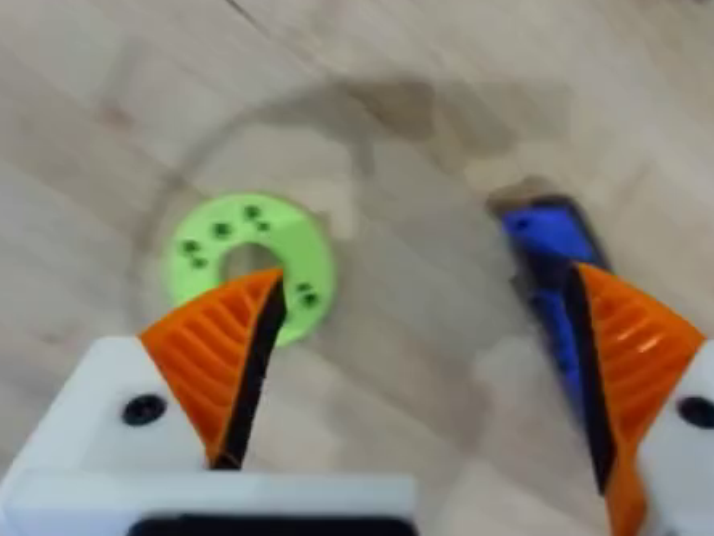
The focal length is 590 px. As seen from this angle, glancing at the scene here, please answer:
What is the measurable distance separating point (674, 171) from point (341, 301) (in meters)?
0.23

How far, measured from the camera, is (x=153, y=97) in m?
0.32

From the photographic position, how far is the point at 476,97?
0.33 metres

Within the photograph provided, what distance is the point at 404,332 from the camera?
0.37 meters

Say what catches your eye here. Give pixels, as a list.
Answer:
- screwdriver (552, 285)
- green disc (253, 268)

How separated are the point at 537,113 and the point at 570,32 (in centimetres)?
4.8

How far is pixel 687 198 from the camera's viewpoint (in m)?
0.36

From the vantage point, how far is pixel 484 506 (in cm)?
40.3

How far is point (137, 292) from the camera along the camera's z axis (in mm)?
345

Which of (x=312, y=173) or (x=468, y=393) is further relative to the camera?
(x=468, y=393)

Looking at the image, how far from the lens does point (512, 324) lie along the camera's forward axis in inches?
14.64

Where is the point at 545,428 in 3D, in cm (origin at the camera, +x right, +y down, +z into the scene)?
(12.9, 11.0, 39.3)

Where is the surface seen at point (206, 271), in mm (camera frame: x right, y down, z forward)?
(-80, 2, 324)

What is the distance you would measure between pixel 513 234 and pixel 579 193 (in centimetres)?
5.0

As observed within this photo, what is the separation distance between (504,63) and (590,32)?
0.06 meters

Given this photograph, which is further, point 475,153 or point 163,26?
point 475,153

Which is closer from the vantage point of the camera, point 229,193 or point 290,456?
point 229,193

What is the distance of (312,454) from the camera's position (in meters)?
0.38
